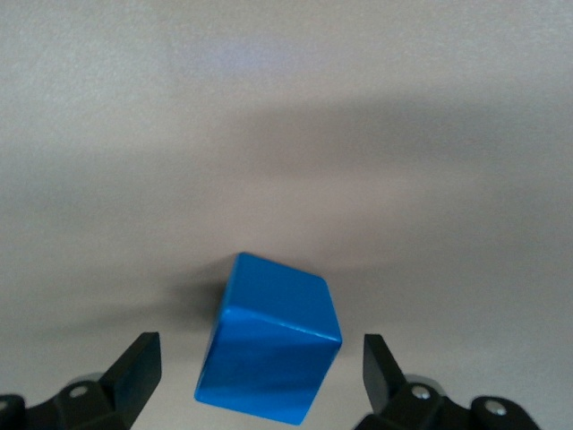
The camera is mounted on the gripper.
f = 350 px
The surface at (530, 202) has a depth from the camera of 6.7 inches.
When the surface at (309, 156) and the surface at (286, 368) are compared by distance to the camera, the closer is the surface at (286, 368).
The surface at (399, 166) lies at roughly 6.4 inches from the camera.
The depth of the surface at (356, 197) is 6.6 inches.
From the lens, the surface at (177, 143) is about 6.1 inches away.
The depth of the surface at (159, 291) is 7.1 inches.
